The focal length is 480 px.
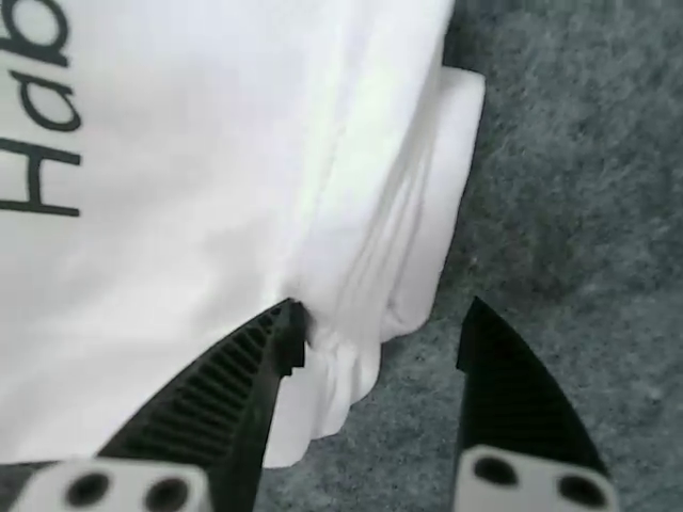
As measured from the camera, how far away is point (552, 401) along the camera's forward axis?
0.092 m

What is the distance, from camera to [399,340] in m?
0.144

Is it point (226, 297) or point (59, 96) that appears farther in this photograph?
point (226, 297)

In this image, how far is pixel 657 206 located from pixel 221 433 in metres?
0.114

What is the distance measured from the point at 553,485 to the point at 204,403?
0.061 m

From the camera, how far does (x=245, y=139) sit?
108 mm

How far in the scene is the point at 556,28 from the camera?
0.103 metres

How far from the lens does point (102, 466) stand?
0.249 ft

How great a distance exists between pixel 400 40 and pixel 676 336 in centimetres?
11.5

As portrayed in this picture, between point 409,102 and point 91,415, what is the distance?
0.405ft

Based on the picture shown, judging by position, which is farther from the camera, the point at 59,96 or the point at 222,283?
the point at 222,283

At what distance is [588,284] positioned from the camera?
0.131 m

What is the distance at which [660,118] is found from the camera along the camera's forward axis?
11.1 cm

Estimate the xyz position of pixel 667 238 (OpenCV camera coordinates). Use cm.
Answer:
(8.5, -0.3, 12.4)

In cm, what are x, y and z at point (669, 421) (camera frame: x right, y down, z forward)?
(10.5, 5.4, 15.2)

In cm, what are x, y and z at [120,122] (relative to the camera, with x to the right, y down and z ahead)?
(-4.6, -2.8, 10.5)

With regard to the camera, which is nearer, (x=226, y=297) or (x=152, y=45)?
(x=152, y=45)

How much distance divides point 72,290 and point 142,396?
36 mm

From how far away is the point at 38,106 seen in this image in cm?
10.5

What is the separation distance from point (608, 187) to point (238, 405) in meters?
0.100

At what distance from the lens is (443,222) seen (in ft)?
0.373
